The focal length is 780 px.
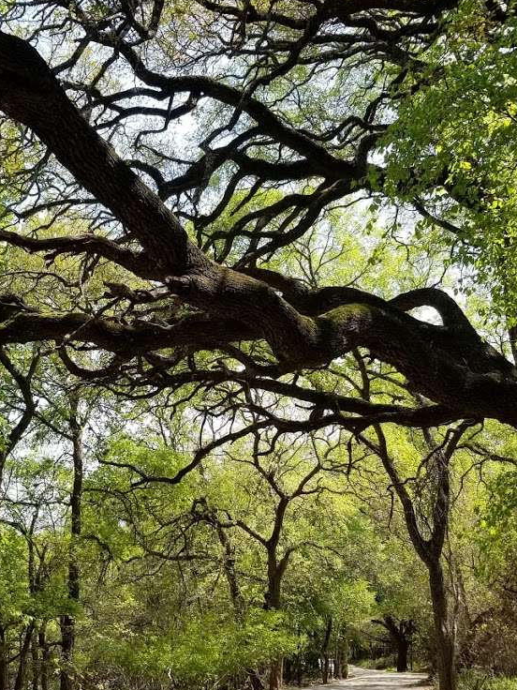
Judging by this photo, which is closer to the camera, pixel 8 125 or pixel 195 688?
pixel 8 125

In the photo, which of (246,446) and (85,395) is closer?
(85,395)

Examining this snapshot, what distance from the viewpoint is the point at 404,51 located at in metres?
8.36

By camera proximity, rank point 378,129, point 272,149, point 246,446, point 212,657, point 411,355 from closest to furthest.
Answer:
point 411,355 < point 378,129 < point 272,149 < point 212,657 < point 246,446

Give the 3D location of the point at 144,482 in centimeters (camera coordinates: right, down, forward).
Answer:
(-156, 187, 1043)

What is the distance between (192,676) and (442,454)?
7922 mm

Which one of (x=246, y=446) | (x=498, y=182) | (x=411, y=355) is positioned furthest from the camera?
(x=246, y=446)

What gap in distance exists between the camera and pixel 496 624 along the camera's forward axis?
1868cm

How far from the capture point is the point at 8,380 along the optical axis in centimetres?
1429

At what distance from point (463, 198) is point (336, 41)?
3535mm

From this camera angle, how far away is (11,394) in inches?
566

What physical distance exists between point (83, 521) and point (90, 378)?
8472 millimetres

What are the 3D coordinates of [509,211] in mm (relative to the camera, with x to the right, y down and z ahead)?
(1776, -954, 5817)

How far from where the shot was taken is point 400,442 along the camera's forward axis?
70.6ft

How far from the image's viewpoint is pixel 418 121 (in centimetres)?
521

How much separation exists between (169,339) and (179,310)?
1.20 meters

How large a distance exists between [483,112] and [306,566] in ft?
78.8

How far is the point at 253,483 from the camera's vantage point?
24011 mm

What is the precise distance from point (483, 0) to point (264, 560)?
2190 centimetres

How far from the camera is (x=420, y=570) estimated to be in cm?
2985

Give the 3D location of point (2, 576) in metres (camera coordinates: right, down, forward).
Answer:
(-3.71, 3.35, 10.84)

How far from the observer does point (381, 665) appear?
172 ft

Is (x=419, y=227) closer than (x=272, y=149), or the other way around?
(x=419, y=227)
